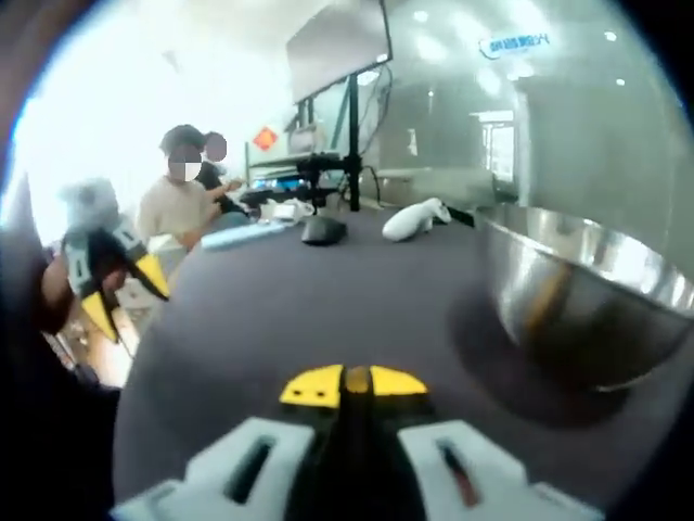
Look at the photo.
Can you measure pixel (346, 309) to the dark mouse seen at (322, 228)?
About 0.193 m

Looking at this photo, what's the depth of pixel (331, 156)?
About 0.644 m

